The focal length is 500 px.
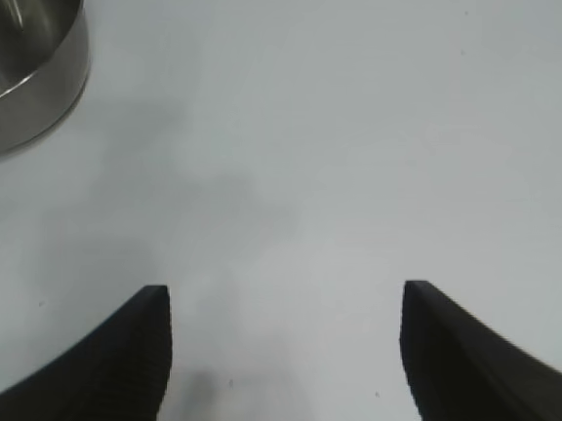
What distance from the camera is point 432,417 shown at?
10.5cm

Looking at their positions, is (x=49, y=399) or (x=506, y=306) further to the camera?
(x=506, y=306)

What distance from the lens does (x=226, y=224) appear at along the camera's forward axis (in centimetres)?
32.2

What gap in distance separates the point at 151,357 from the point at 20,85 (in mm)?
236

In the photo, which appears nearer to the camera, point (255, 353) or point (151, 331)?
point (151, 331)

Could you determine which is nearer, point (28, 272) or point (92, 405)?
point (92, 405)

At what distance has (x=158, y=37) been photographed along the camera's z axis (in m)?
0.402

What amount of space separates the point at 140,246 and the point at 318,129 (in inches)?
5.88

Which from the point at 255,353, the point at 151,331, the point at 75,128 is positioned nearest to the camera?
the point at 151,331

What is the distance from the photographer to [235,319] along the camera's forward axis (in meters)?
0.293

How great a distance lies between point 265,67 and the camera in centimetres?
39.0

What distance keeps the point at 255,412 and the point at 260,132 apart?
18.6 cm

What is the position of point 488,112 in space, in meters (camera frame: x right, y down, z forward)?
(0.155, -0.073, 0.375)

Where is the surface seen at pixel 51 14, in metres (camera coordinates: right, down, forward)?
(-0.173, -0.148, 0.373)

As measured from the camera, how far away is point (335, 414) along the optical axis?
271 millimetres

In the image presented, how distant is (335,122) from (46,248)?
8.34 inches

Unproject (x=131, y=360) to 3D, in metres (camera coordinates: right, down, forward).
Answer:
(-0.028, 0.028, 0.094)

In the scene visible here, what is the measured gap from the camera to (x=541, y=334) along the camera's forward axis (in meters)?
0.296

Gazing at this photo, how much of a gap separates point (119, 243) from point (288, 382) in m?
0.133

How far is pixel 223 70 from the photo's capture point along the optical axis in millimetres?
387

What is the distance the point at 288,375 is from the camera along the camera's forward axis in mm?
280

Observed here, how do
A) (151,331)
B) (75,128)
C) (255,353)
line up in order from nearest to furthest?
(151,331) → (255,353) → (75,128)

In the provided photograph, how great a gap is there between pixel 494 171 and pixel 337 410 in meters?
0.195
